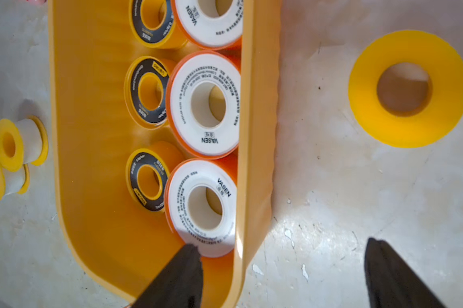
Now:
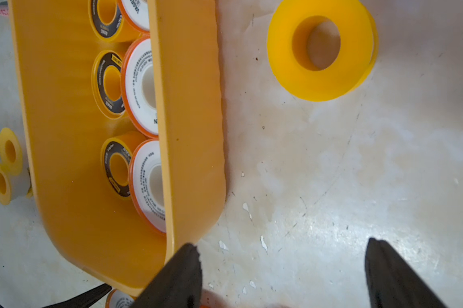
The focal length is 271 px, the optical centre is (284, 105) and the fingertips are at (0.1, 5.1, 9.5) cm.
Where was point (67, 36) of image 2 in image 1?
[104, 36]
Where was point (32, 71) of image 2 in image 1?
[68, 73]
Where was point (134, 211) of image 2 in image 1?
[166, 228]
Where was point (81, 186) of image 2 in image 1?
[103, 193]
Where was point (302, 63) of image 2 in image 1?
[382, 104]
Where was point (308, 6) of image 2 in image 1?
[405, 52]
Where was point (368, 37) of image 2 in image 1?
out of view
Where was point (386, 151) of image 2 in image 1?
[453, 199]
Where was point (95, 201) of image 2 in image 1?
[118, 211]
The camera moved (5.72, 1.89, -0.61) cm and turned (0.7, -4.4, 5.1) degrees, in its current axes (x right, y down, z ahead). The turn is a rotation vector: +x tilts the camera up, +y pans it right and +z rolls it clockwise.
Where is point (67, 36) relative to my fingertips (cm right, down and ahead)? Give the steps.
Match in image 1: (104, 36)
Lens distortion: small
With the camera's turn undone = (104, 36) rotated by (-0.7, 4.4, -5.1) degrees = (128, 57)
Shift in x = 128 - 67 = 61 px
Pixels from centre = 128 - 284 = -156 px
Depth = (focal length · move right - pixels from centre · move ahead) / shift = (271 · 5.72 - (-156) · (-0.61)) / 61 = (1550.12 - 95.16) / 61 = 1454.96 / 61 = 23.9 cm
Right of the camera ≈ -19.2 cm
Down from the camera ≈ -5.6 cm
From the fingertips = (right, down, depth) - fingertips = (-19.2, -5.6, 23.9) - (0.1, 5.1, 9.5) = (-19.3, -10.7, 14.4) cm
Between the fingers? no
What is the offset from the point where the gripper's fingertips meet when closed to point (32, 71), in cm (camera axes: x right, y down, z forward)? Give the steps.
Match in image 1: (68, 73)
Lens distortion: small
With the camera's turn undone = (68, 73) rotated by (-0.7, 4.4, -5.1) degrees = (99, 95)
Shift in x = 99 - 32 = 67 px
Pixels from centre = 99 - 284 = -185 px
Depth = (focal length · move right - pixels from centre · move ahead) / shift = (271 · 5.72 - (-185) · (-0.61)) / 67 = (1550.12 - 112.85) / 67 = 1437.27 / 67 = 21.5 cm
Right of the camera ≈ -20.0 cm
Down from the camera ≈ -2.5 cm
From the fingertips = (right, down, depth) - fingertips = (-20.0, -2.5, 21.5) - (0.1, 5.1, 9.5) = (-20.1, -7.6, 12.0) cm
Between the fingers? no
